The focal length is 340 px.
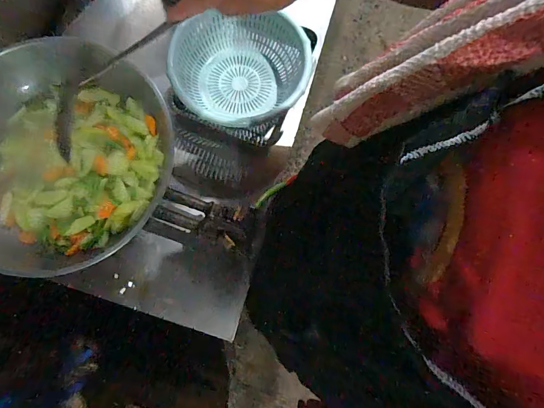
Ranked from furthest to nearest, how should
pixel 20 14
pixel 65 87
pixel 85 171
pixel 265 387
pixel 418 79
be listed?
pixel 265 387
pixel 20 14
pixel 65 87
pixel 85 171
pixel 418 79

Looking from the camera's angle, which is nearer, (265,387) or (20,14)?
(20,14)

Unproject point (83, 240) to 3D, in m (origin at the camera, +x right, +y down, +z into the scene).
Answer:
(-0.302, 0.059, 0.515)

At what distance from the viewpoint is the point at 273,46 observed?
0.742 metres

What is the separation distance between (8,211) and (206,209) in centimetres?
33.1

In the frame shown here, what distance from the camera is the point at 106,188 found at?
512 mm

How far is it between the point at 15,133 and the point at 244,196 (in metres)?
0.446

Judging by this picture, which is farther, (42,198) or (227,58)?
(227,58)

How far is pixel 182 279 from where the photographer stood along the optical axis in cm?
67.9

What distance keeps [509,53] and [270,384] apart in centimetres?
131.5

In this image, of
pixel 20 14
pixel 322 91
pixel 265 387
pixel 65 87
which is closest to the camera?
pixel 65 87

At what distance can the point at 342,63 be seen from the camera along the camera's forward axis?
1.490 meters

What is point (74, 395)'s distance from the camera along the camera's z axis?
69.9 centimetres

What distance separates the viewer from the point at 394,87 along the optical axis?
235 mm

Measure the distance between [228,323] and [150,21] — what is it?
0.708 m

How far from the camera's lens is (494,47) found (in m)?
0.191

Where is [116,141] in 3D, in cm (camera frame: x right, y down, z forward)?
(-26.2, -10.4, 54.7)

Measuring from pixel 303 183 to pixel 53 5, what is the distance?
687 millimetres

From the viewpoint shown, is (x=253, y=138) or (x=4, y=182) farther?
(x=253, y=138)

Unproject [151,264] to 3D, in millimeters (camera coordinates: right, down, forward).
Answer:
(-247, 124, 671)

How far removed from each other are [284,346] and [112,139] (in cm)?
50.5

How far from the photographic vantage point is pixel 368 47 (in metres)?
1.470

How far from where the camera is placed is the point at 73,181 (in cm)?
52.9
